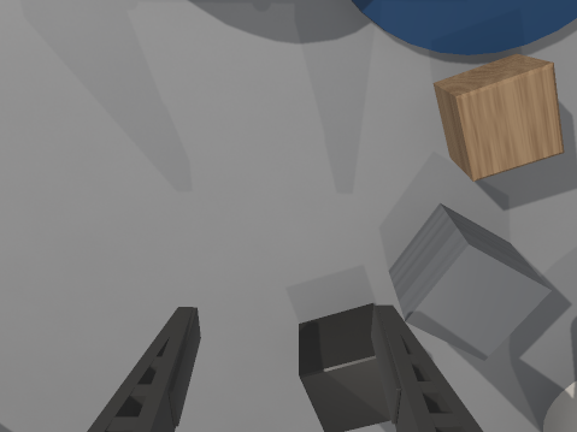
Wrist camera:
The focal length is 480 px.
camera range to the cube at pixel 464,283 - 13.8 centimetres
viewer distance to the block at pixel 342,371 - 15.4 centimetres
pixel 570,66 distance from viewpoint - 14.3 centimetres
